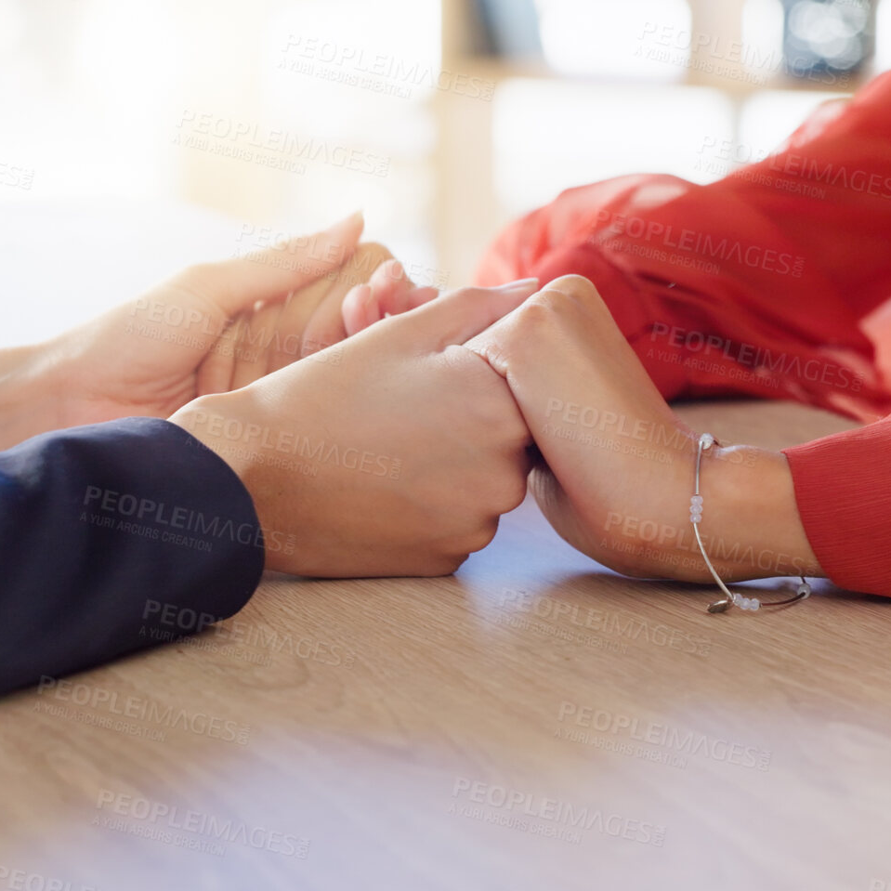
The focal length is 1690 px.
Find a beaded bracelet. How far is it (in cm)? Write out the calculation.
Position in the image: (710, 560)
Opposite edges: (694, 452), (758, 610)
Size in the image = sqrt((758 - 694)^2 + (610 - 452)^2) = 170 px
Real size ≈ 6.8 cm
Depth = focal length * real size / size in the image = 1690 * 6.8 / 170 = 67.6 cm
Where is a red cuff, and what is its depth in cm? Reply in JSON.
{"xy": [874, 512], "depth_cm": 66.1}
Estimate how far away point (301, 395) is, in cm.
68.1
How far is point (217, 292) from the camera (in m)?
0.83
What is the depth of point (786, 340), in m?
1.00
